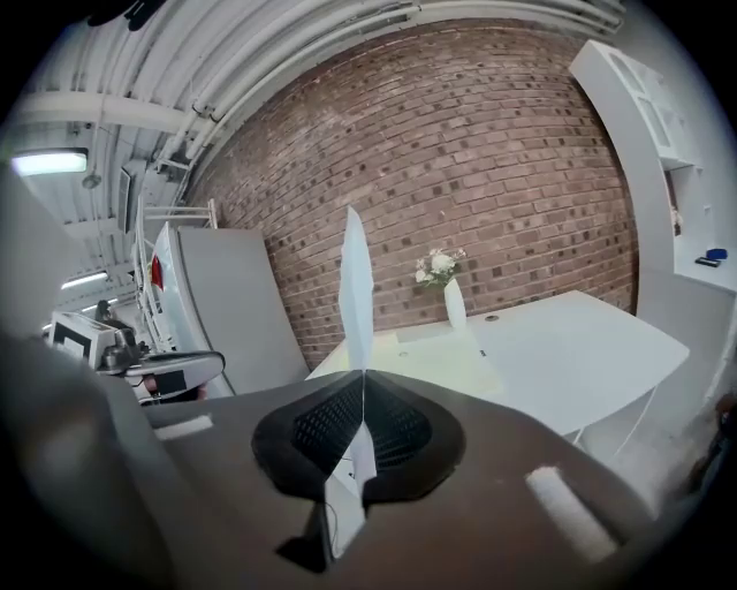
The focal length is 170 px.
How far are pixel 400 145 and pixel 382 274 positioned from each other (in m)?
0.629

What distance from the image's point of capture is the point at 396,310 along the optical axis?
86.2 cm

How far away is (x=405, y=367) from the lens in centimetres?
54.6

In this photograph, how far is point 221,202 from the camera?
1.124m

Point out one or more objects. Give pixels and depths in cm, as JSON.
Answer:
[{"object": "sheet", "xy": [355, 288], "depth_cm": 12.2}]

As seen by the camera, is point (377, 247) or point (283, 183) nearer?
point (377, 247)

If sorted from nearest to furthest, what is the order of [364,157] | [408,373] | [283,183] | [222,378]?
1. [408,373]
2. [222,378]
3. [364,157]
4. [283,183]

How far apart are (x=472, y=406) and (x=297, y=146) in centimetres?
126.5

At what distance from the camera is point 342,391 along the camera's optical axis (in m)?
0.088

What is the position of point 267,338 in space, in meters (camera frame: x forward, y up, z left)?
(0.850, -0.266, 0.545)

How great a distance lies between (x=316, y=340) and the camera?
3.543 feet

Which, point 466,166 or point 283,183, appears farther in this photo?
point 283,183

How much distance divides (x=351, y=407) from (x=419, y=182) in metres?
0.846

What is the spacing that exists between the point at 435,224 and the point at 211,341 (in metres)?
1.093

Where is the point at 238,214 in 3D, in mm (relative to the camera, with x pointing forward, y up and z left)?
(1077, 560, 975)

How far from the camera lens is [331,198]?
836mm

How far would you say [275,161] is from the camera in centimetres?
88.7

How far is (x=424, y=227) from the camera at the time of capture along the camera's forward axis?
73.3cm
